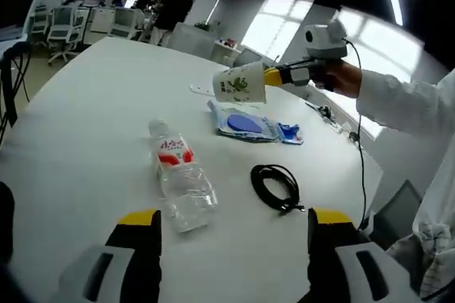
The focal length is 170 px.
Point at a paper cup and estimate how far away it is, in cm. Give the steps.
Pixel: (239, 83)
Edges: (237, 67), (240, 101)
Apparent size = sqrt((240 - 237)**2 + (101 - 67)**2) = 34 px
Physical size ~ 5.7 cm
Depth = focal length * physical size / apparent size = 170 * 5.7 / 34 = 28.5 cm
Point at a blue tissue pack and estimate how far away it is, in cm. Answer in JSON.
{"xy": [235, 124], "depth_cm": 43.7}
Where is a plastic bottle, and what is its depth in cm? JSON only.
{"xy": [187, 190], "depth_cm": 18.2}
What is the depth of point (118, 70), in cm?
40.2
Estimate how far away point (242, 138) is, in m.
0.42
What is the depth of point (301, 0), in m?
2.71
